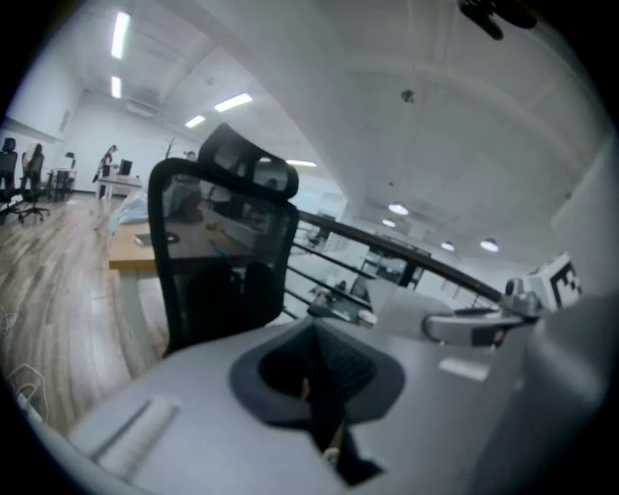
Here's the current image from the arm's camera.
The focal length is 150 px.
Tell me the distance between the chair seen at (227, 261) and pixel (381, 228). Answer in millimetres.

7123

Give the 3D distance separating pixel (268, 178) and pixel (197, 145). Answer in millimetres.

5590

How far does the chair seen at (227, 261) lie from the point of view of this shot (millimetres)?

383

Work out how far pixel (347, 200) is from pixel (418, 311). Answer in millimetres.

4862

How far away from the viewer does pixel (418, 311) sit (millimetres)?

144

